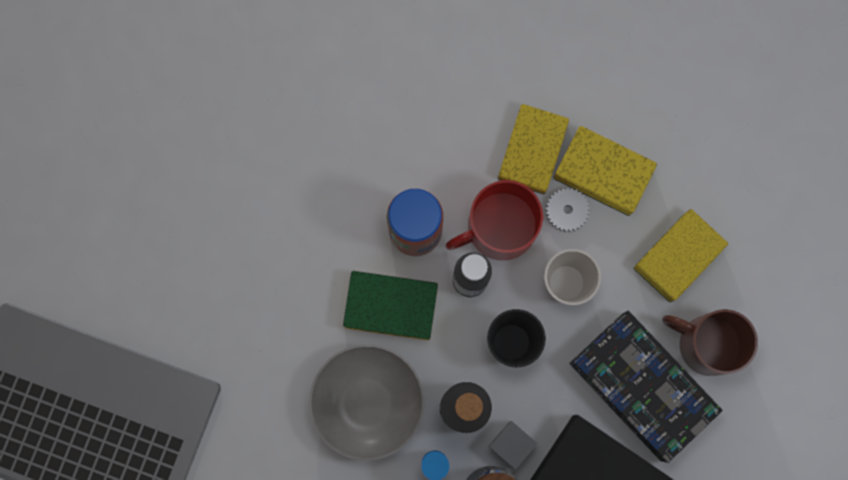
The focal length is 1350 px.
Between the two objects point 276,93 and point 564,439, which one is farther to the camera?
point 276,93

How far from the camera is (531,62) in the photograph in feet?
5.845

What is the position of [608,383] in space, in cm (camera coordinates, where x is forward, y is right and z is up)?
(166.9, 22.8, -17.7)

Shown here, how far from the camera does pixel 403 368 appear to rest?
5.603 feet

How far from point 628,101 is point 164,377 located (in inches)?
27.47

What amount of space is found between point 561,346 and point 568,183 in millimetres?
209

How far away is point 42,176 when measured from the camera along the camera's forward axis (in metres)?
1.761

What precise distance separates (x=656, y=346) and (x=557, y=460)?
187 mm

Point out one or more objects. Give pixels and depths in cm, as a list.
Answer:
- sponge [533,148]: 173.8 cm
- cylinder [435,465]: 162.5 cm

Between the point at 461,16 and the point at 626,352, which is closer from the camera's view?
the point at 626,352

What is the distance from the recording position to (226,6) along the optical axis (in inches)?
70.51

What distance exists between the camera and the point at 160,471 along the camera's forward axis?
1699mm

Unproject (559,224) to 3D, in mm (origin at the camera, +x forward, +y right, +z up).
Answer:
(1739, 174, 20)

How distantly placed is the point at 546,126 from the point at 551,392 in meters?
0.341

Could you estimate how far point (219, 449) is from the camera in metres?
1.715

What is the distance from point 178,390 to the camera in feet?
5.620

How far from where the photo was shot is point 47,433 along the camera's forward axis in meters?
1.705
